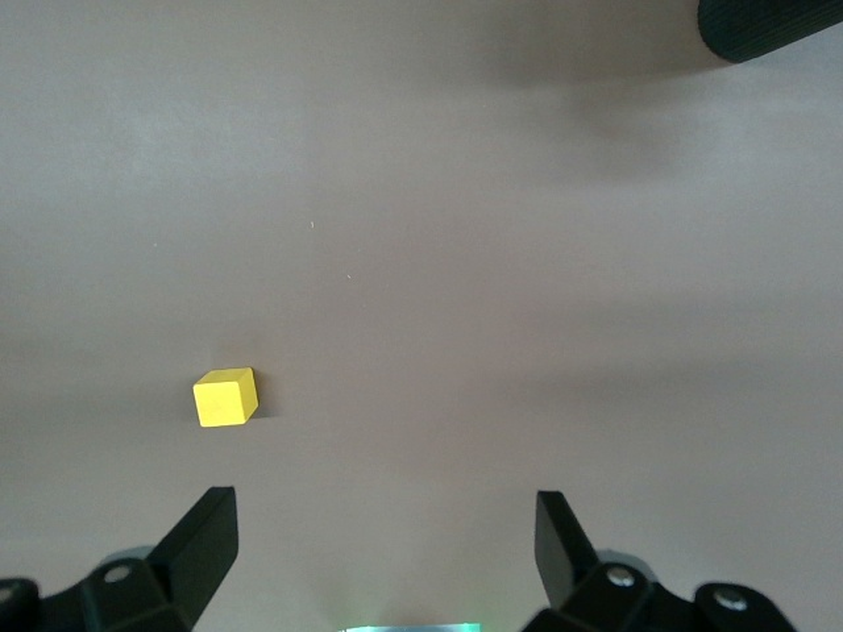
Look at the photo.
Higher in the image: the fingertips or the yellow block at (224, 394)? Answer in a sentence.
The yellow block at (224, 394) is higher in the image.
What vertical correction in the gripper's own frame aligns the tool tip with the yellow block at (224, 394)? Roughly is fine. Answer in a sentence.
The TCP, moving up or down in the gripper's own frame to center on the yellow block at (224, 394), needs to go 6 cm down.
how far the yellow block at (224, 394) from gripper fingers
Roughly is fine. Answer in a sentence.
The yellow block at (224, 394) lies roughly 43 cm from the fingertips.
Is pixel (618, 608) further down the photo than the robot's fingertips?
Yes.
